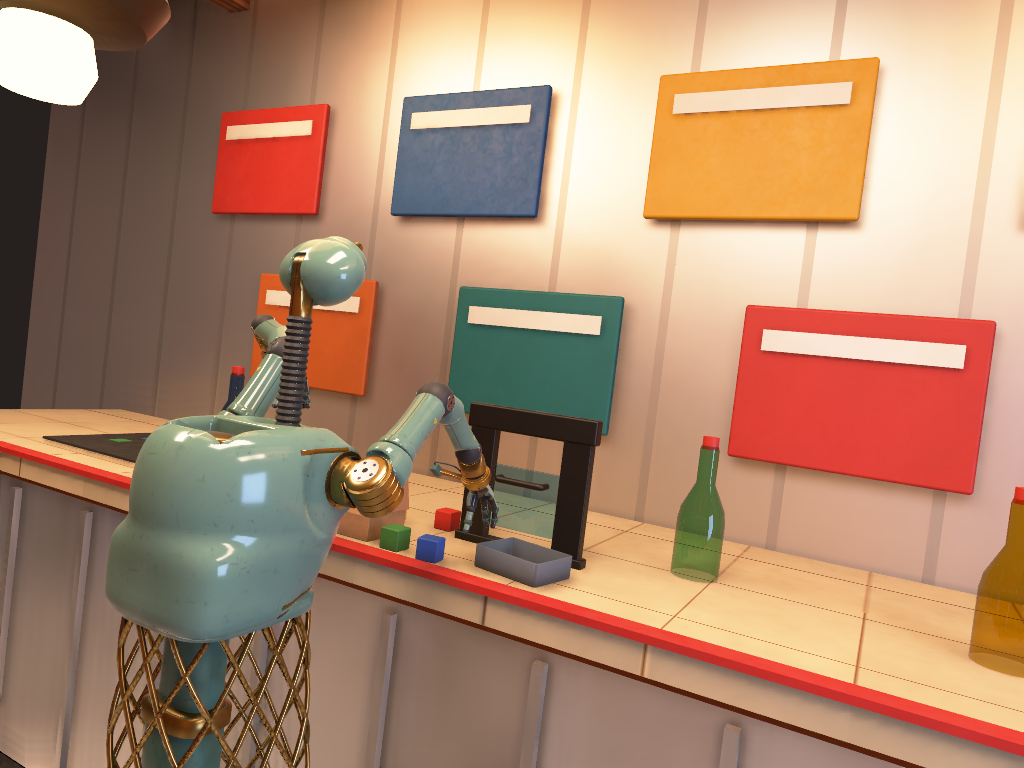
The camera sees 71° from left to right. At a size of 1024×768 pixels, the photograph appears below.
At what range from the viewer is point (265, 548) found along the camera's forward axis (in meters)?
1.066

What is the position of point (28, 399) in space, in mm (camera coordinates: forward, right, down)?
(3896, -2612, 84)

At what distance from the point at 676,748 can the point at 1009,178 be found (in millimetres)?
1647

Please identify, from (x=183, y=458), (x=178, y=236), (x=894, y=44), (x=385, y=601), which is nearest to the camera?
(x=183, y=458)

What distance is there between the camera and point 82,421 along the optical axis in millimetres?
2957

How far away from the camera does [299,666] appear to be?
46.88 inches

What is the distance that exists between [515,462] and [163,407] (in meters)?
1.869

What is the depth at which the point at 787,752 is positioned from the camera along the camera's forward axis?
114.5 cm

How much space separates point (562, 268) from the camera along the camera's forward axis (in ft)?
7.997

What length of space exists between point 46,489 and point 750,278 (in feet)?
7.099

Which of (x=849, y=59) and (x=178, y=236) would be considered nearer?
(x=849, y=59)

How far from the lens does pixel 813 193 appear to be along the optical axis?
2037 mm

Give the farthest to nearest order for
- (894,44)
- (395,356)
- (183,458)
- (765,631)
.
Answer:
(395,356)
(894,44)
(765,631)
(183,458)

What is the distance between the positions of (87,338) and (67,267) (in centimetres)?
42.3

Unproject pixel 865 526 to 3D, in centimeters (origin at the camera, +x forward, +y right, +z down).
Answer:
(198.4, 97.2, 39.2)

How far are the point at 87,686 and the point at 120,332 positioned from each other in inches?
80.32

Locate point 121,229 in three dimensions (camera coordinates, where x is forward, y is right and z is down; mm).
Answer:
(3565, -1930, -764)

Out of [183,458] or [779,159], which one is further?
[779,159]

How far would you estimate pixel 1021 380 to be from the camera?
182.9 cm

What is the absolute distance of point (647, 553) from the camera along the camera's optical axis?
6.113 feet

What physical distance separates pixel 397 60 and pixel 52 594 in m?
2.179

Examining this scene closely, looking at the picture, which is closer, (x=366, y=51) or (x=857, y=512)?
(x=857, y=512)

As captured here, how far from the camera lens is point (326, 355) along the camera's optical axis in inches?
112.73
